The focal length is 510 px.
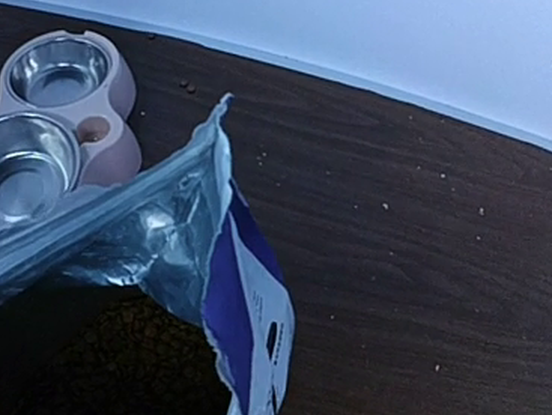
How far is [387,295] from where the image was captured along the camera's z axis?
1.516ft

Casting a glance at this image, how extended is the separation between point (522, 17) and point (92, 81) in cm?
49.2

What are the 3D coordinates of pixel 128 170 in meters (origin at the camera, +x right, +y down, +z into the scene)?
(-0.146, -0.036, 0.489)

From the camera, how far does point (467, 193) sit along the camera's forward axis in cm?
54.0

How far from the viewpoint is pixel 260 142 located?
1.786ft

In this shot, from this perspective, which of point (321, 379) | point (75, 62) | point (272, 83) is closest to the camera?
point (321, 379)

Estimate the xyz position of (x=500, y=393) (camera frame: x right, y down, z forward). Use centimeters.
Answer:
(20.7, 17.2, 41.9)

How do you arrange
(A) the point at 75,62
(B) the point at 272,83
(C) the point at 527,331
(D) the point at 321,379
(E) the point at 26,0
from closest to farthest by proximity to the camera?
(D) the point at 321,379 < (C) the point at 527,331 < (A) the point at 75,62 < (B) the point at 272,83 < (E) the point at 26,0

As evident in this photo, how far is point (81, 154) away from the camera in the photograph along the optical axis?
1.460 ft

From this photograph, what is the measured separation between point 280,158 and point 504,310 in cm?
27.9

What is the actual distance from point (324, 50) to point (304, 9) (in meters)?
0.061

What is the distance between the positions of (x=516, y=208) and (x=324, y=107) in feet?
0.828

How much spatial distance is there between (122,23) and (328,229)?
0.395 metres

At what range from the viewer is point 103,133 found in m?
0.470

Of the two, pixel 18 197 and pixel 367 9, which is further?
pixel 367 9

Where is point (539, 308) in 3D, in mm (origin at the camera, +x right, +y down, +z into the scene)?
(270, 107, 471)

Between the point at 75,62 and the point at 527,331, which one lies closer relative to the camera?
the point at 527,331

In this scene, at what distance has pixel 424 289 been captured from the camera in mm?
470

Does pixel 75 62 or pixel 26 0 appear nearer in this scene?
pixel 75 62

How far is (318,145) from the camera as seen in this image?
550 millimetres

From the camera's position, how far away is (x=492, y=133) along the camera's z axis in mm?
600

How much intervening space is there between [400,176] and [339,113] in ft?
0.345

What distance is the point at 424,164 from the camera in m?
0.556
